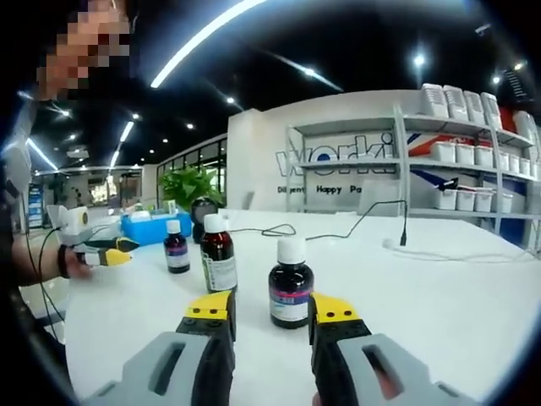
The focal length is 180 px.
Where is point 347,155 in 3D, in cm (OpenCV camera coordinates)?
(103.5, -79.4, 246.0)

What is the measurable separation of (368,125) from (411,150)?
0.707 m

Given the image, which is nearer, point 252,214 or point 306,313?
point 306,313

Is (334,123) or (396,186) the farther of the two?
(334,123)

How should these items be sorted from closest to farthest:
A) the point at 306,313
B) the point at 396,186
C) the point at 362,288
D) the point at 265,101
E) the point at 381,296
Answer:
the point at 306,313
the point at 381,296
the point at 362,288
the point at 396,186
the point at 265,101

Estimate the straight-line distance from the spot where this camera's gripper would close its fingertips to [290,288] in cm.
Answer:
3.7

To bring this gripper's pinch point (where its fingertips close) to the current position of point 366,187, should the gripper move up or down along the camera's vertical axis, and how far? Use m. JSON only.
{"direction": "up", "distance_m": 0.270}

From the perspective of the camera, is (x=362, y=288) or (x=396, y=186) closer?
(x=362, y=288)

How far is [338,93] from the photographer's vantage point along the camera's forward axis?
8.172 feet

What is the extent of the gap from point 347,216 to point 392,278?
0.689m

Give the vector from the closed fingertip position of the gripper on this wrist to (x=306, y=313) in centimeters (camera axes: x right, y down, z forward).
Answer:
(1.9, 5.4, 3.5)

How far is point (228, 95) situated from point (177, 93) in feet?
3.236

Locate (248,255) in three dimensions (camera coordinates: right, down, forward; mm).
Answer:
(-69, 110, 407)

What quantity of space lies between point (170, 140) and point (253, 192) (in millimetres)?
3875

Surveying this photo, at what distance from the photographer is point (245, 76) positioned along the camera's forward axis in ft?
7.358

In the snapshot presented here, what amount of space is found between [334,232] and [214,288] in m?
0.468

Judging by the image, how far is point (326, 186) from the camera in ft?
8.725

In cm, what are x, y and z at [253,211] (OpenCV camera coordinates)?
(-17.0, 2.5, 123.5)

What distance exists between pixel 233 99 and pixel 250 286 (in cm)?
349.7

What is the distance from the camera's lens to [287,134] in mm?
2312

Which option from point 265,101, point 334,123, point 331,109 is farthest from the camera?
point 265,101

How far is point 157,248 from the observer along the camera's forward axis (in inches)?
16.83

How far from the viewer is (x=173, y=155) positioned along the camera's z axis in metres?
5.408

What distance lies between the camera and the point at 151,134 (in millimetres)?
3673

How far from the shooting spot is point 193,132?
409.2cm

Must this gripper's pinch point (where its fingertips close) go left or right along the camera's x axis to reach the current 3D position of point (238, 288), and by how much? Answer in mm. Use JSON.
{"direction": "left", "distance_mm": 72}

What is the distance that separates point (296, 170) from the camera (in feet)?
9.326
